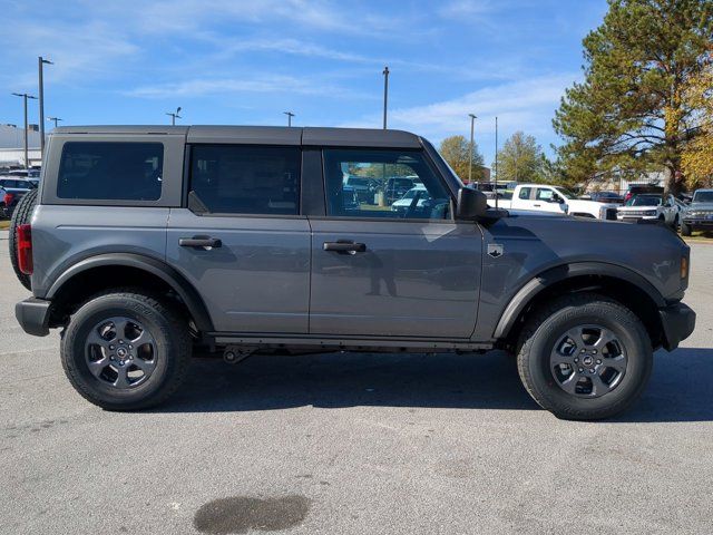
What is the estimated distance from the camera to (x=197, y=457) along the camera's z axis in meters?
3.80

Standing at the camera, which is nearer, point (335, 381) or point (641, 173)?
point (335, 381)

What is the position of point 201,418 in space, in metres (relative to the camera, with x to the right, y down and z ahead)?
(-1.08, 1.05, 4.46)

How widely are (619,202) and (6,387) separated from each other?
3663cm

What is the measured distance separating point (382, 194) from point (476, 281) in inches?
35.3

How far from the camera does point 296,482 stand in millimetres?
3518

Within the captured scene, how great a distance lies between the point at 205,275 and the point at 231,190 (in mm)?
635

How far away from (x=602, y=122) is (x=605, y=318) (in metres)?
32.7

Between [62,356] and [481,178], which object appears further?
[481,178]

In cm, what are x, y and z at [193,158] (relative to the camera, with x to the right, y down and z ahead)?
(-116, -77, 455)

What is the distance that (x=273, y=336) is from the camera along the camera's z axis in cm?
456

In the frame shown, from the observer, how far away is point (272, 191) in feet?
14.9

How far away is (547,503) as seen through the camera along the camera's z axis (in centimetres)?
332

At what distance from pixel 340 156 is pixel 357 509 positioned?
2.42m

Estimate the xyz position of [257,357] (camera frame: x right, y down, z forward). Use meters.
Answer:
(-0.95, 0.87, 6.19)

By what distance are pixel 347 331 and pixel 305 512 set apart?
153cm

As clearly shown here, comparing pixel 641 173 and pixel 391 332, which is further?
pixel 641 173

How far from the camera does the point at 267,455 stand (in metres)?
3.86

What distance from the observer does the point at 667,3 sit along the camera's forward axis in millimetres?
31797

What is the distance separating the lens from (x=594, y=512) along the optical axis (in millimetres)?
3236

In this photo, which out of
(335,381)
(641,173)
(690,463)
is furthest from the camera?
(641,173)

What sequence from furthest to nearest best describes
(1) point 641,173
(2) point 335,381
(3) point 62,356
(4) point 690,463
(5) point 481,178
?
1. (5) point 481,178
2. (1) point 641,173
3. (2) point 335,381
4. (3) point 62,356
5. (4) point 690,463

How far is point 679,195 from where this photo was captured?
35.8 meters
